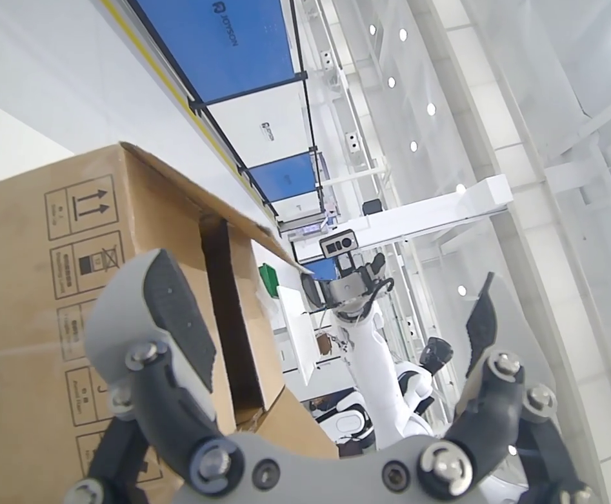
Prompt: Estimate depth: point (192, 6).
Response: ~2130 mm

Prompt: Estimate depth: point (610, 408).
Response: ~3686 mm

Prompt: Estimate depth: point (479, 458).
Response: ~58 mm

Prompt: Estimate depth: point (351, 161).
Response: ~6603 mm

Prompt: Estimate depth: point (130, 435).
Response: ~81 mm

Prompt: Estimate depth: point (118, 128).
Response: ~1736 mm

